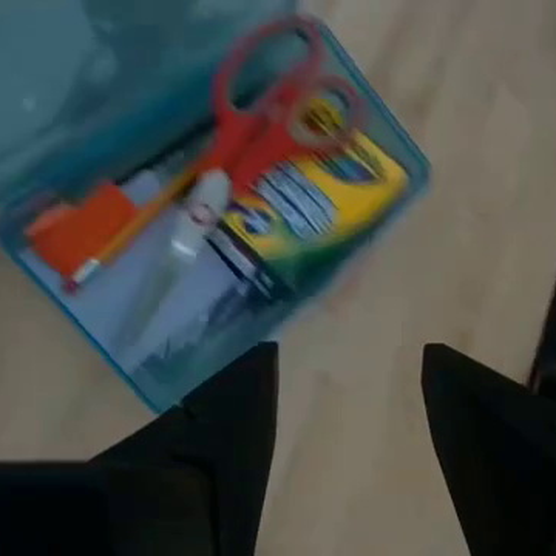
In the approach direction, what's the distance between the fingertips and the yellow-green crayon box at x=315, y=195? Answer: 0.170 meters
